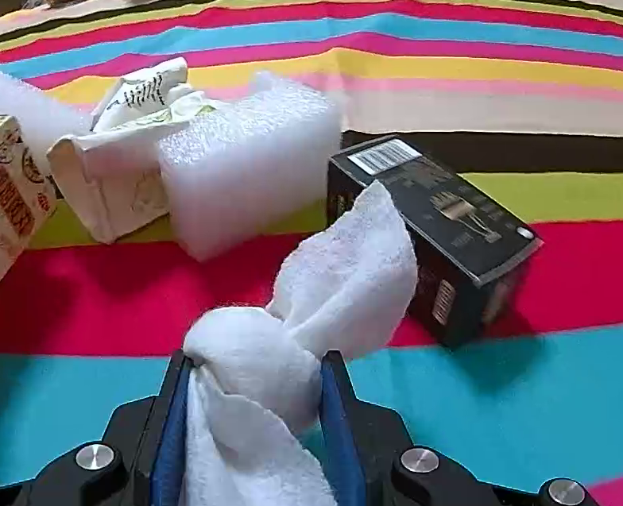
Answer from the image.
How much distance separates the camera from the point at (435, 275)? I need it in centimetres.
16.7 cm

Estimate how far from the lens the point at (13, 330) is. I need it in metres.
0.186 m

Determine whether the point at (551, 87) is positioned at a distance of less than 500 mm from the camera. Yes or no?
Yes

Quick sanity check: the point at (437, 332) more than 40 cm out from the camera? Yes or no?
No

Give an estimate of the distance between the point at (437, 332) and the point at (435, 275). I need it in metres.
0.025 m

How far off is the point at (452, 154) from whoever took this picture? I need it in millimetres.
276 mm

